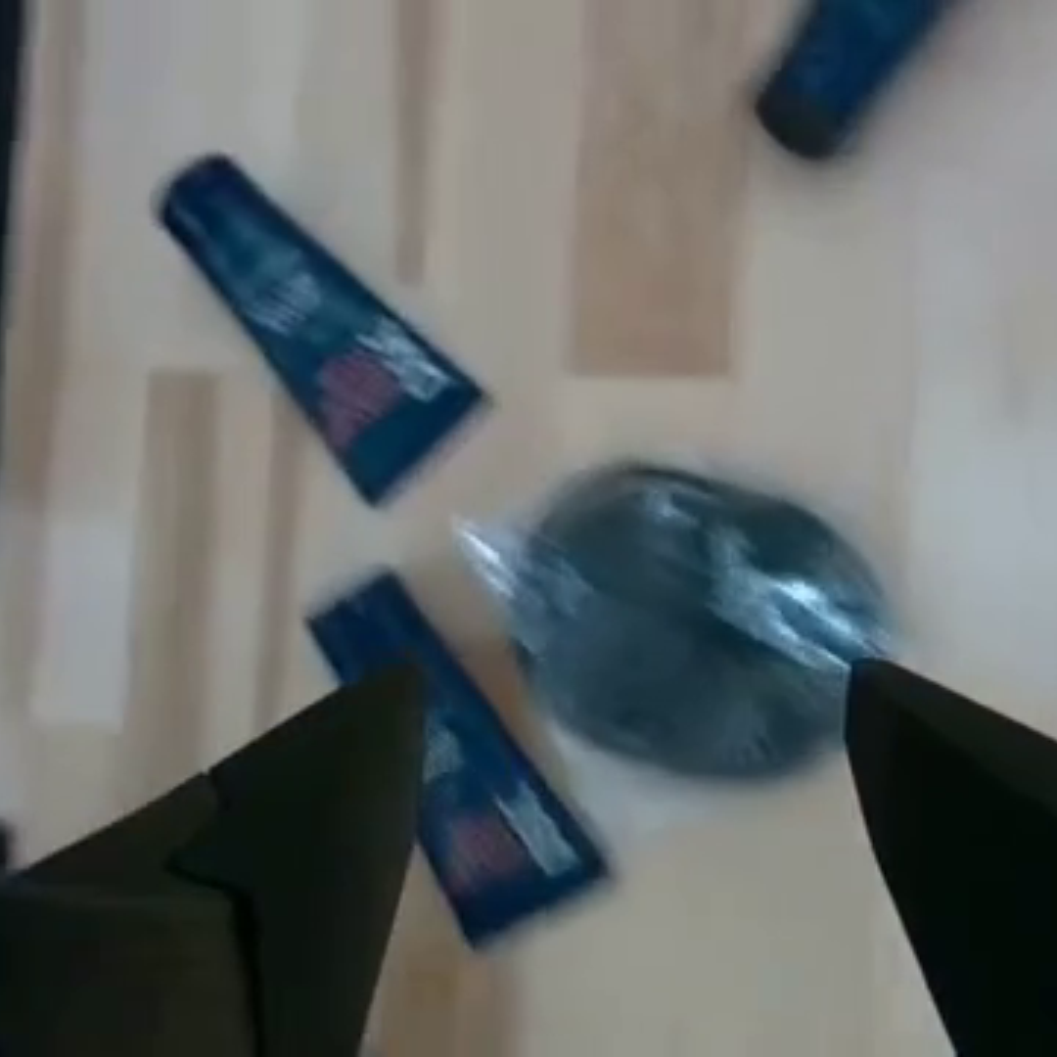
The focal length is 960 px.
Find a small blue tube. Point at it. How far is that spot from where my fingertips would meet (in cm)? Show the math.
Where the fingertips would meet: pixel (640, 694), depth ≈ 10.9 cm
Small blue tube: pixel (380, 391), depth ≈ 27.4 cm
Ahead = object depth − fingertip depth = 27.4 − 10.9 = 16.5 cm
Right of the fingertips ≈ -5.9 cm
Down from the fingertips ≈ -5.9 cm
Distance = √(ahead² + right² + down²) = √(16.5² + (-5.9)² + (-5.9)²) = 18.5 cm
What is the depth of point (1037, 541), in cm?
24.2
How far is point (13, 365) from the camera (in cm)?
31.0
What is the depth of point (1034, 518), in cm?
24.3
